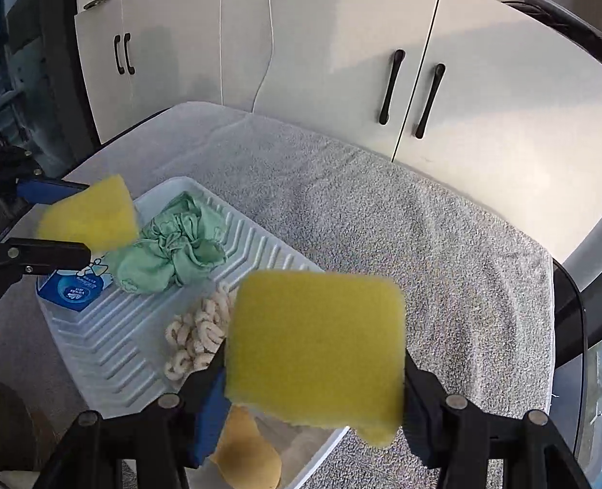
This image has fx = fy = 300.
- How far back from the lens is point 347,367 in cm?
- roughly 8.6 cm
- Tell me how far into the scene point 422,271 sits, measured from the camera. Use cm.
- roughly 27.1 cm
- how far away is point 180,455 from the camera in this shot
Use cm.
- roughly 5.7 cm
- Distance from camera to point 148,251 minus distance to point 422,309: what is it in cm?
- roughly -3.4 cm
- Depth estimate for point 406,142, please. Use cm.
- roughly 44.4 cm
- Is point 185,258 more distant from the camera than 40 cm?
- no
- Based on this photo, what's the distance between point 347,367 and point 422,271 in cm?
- roughly 21.3 cm
